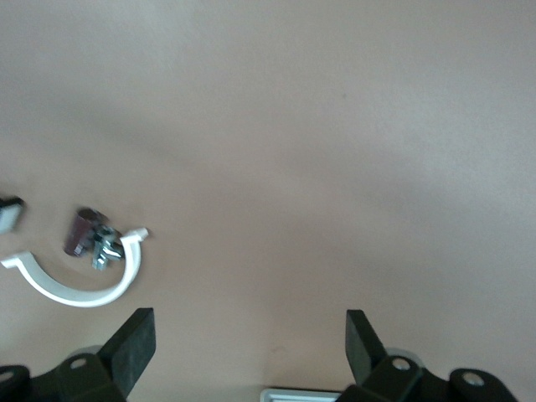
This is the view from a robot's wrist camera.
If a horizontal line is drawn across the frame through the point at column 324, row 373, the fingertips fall above it.
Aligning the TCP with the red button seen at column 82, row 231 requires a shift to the left.
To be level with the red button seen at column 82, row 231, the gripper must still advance 247 mm.
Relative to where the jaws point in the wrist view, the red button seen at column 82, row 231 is 6 mm up.
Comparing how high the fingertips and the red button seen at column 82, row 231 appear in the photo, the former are lower.
